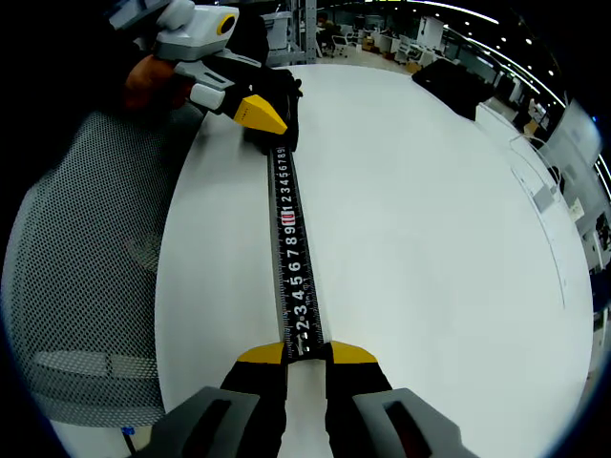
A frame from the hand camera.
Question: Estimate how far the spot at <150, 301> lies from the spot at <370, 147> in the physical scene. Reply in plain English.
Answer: It comes to 11.4 inches.

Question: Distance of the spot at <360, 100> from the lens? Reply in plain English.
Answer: Its depth is about 10.5 inches.

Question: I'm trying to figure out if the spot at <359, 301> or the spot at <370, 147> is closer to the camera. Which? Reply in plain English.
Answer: The closer one is the spot at <359, 301>.

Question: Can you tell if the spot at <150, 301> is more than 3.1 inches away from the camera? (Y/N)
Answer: Y

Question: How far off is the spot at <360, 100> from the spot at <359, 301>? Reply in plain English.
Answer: They're about 12.1 inches apart.

